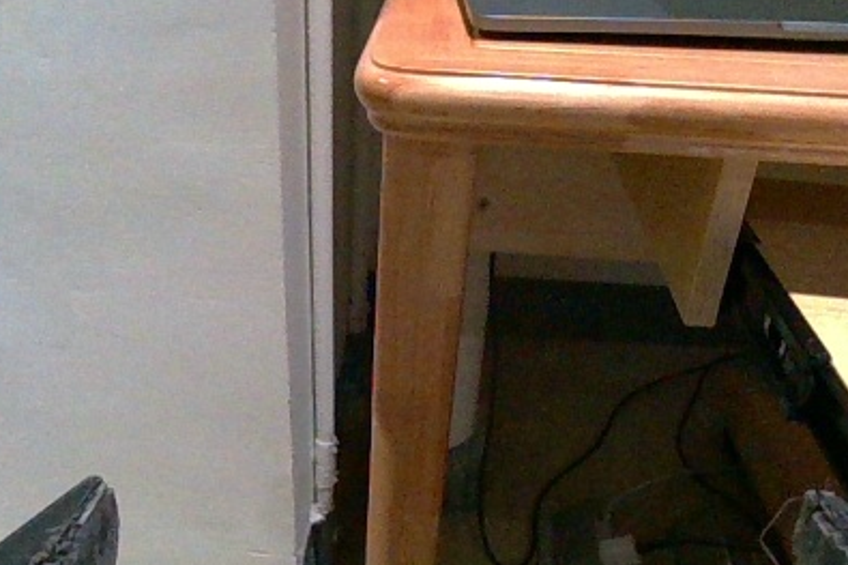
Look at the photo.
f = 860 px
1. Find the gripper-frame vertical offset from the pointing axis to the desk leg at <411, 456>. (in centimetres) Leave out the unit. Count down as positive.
20.0
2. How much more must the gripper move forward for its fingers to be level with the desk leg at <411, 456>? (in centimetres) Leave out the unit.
26.7
